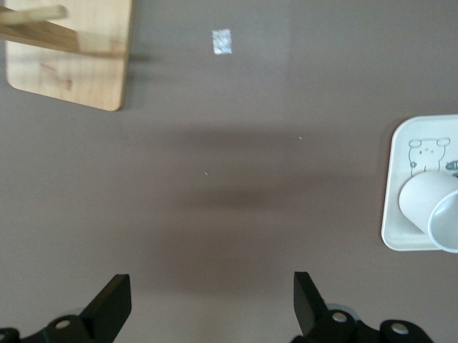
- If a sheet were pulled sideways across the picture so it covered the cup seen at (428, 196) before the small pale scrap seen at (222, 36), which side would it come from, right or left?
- Right.
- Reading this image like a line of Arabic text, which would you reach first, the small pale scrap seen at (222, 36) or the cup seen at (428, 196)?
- The cup.
